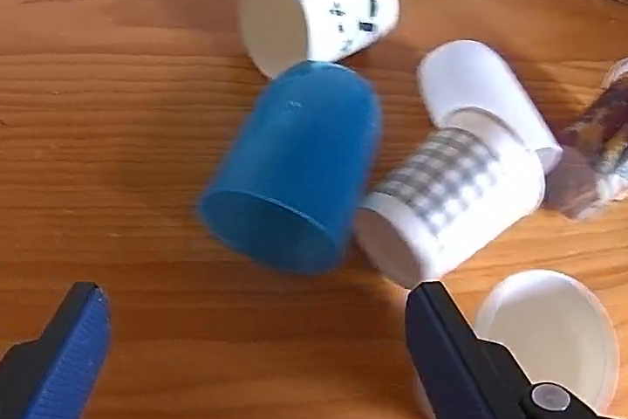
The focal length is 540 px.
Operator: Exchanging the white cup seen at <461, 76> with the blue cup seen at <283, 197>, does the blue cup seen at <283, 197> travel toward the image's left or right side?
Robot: right
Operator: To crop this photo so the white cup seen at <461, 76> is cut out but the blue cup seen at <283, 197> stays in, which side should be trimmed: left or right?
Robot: right
